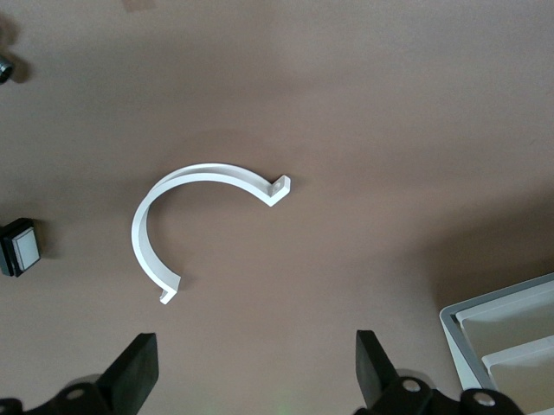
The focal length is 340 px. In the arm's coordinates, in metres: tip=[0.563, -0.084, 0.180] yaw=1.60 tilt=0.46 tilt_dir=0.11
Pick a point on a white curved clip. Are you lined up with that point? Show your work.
White curved clip: at (241, 177)
Where the gripper would land: (260, 185)
Gap right in the picture ≈ -0.017 m
Gap up in the picture ≈ 0.007 m
Picture right, in the arm's axes = (cos(yaw), sin(yaw)) = (cos(1.60), sin(1.60)) = (-0.029, 1.000)
Picture up, in the arm's axes = (-sin(yaw), cos(yaw)) = (-1.000, -0.029)
Move = gap right × picture right + gap up × picture up = -0.017 × (-0.029, 1.000) + 0.007 × (-1.000, -0.029) = (-0.007, -0.017) m
Target = tip + move = (0.563, -0.084) + (-0.007, -0.017) = (0.556, -0.101) m
Length of the move = √((-0.007)² + (-0.017)²) = 0.018 m
Lined up (within 0.02 m)? 0.018 < 0.02, so yes
